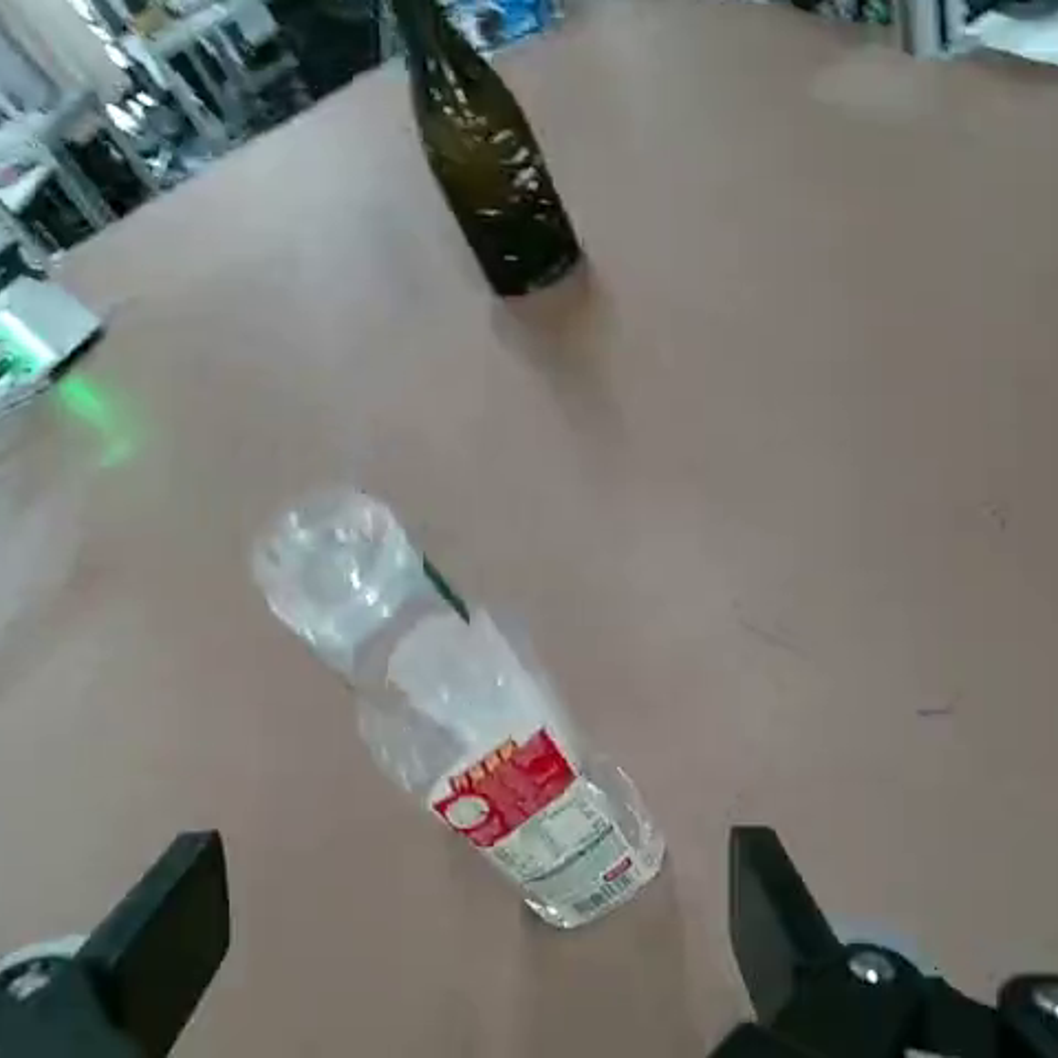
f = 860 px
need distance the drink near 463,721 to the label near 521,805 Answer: That's roughly 4 centimetres.
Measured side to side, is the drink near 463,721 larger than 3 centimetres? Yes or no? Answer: Yes.
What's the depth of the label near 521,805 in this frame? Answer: The label near 521,805 sits about 27 centimetres away.
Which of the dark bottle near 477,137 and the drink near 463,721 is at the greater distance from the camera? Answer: The dark bottle lies farther out.
